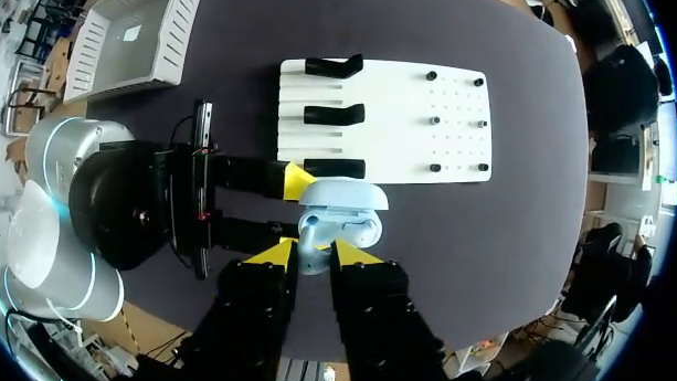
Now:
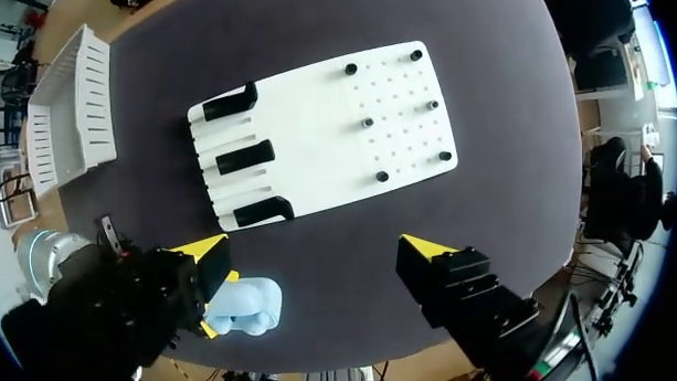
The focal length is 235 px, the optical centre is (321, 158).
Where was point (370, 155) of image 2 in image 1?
[430, 148]
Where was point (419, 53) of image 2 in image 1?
[481, 81]
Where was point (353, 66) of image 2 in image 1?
[434, 74]
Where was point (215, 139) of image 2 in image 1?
[302, 94]
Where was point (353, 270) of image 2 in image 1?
[387, 249]
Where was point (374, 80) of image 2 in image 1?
[446, 90]
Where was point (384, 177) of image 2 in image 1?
[437, 169]
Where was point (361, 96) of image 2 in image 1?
[434, 99]
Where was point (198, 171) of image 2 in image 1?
[273, 118]
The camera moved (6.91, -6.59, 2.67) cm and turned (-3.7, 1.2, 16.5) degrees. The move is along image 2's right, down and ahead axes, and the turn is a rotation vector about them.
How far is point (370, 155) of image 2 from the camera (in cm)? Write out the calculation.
Same point in image 1: (430, 148)
Lens distortion: too large to triangulate
Depth by eye ≈ 24.9 cm
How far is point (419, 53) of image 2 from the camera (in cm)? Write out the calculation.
Same point in image 1: (481, 81)
Lens distortion: too large to triangulate
Depth by eye ≈ 23.3 cm
